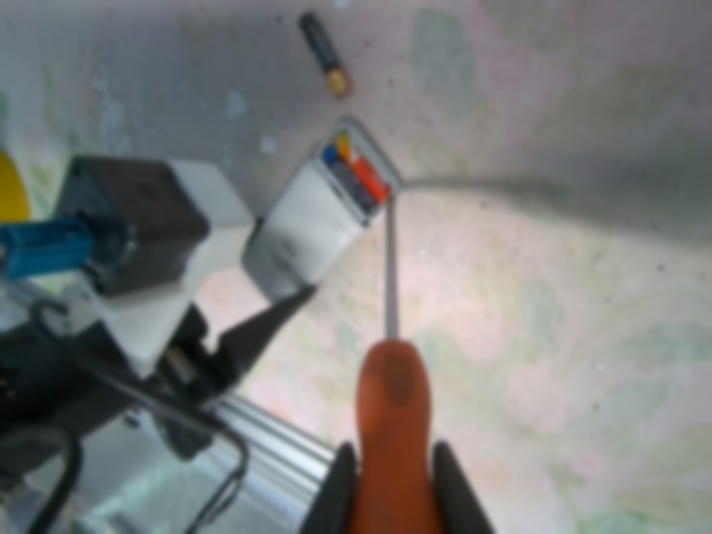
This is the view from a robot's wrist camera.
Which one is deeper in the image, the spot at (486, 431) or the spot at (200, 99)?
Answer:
The spot at (200, 99)
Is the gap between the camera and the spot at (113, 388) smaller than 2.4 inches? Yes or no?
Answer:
No
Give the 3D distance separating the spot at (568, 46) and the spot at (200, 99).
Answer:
Roughly 9.4 inches
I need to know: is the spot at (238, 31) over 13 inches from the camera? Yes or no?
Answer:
No
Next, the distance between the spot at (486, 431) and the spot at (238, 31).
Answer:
Roughly 11.6 inches
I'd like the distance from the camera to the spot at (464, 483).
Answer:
Roughly 2.8 inches
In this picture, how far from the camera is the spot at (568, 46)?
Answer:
Roughly 5.3 inches
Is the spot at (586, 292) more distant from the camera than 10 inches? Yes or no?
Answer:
No
